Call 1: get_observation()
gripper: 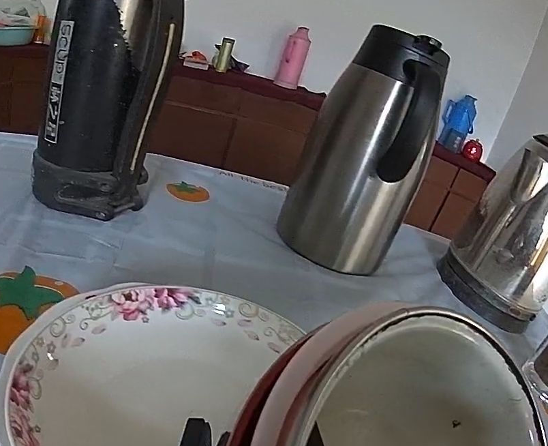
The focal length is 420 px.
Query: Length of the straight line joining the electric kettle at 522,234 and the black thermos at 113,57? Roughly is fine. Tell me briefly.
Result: Close to 48 cm.
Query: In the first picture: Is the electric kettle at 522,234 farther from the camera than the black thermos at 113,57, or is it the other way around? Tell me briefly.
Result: My answer is the electric kettle.
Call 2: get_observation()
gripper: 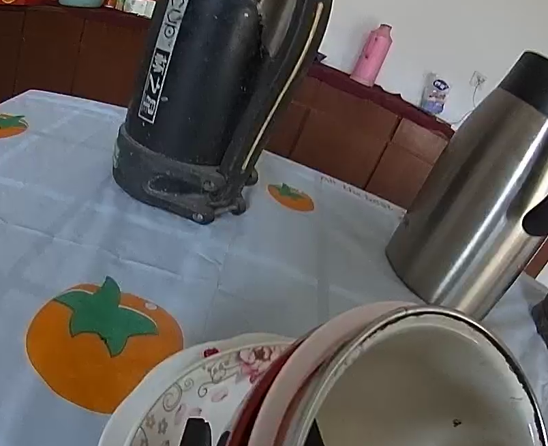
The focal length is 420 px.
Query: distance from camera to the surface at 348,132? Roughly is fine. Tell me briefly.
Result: Roughly 200 cm from the viewpoint.
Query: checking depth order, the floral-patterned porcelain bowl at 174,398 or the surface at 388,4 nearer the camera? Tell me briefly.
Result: I'd say the floral-patterned porcelain bowl at 174,398.
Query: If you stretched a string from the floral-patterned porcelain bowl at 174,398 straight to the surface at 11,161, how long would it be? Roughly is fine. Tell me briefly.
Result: About 30 cm, straight-line.
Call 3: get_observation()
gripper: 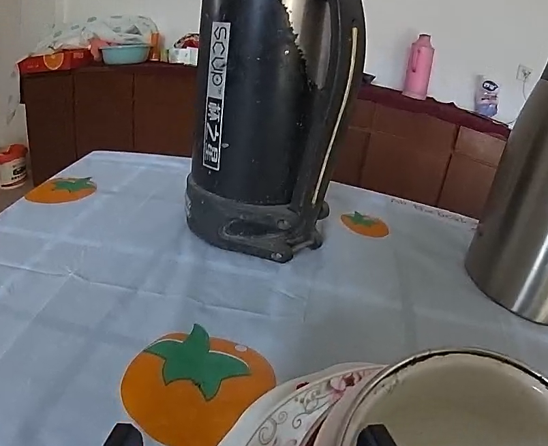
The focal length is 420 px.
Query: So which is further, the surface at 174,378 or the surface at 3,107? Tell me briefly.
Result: The surface at 3,107, by depth.
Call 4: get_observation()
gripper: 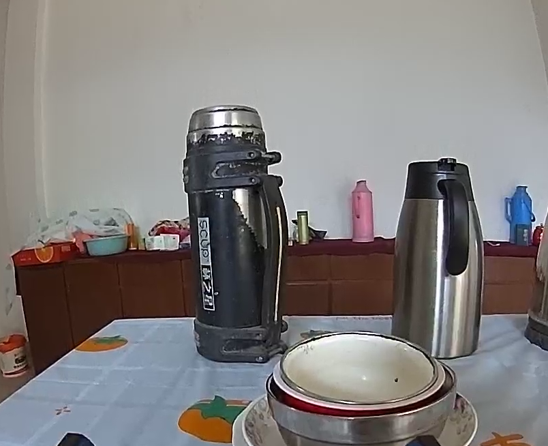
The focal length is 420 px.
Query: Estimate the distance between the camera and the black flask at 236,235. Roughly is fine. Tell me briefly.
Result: Estimated at 52 cm.
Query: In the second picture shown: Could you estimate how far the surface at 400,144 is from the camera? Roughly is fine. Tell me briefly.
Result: It's about 199 cm away.
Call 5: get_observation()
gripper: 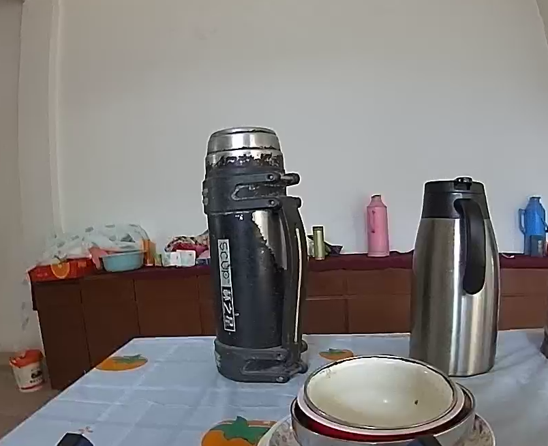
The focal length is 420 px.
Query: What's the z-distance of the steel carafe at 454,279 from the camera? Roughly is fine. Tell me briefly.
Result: Around 50 cm.
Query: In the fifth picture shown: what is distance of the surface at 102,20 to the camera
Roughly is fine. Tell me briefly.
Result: It's 281 cm away.
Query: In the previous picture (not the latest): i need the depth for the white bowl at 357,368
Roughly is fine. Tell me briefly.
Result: Somewhere near 30 cm.
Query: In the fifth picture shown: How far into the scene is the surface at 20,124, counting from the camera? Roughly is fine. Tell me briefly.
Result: Close to 286 cm.
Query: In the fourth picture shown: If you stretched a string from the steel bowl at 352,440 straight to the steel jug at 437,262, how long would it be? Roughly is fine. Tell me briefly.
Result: It's about 35 cm.
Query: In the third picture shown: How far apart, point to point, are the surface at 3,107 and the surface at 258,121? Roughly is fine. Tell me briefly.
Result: My estimate is 320 cm.
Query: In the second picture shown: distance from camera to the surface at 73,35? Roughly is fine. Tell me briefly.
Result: The surface at 73,35 sits about 184 cm away.
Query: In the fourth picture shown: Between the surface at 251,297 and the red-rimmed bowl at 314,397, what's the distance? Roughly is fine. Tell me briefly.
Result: Roughly 30 cm.
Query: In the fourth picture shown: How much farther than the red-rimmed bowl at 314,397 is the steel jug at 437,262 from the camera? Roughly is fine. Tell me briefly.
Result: Looks like 29 cm.
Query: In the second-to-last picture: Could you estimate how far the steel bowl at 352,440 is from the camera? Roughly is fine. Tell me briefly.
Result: Its depth is about 21 cm.
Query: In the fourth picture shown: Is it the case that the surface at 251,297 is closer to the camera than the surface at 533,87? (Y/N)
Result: Y
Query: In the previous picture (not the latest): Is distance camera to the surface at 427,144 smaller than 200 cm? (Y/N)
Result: N
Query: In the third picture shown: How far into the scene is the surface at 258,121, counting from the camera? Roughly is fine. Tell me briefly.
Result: Looks like 31 cm.
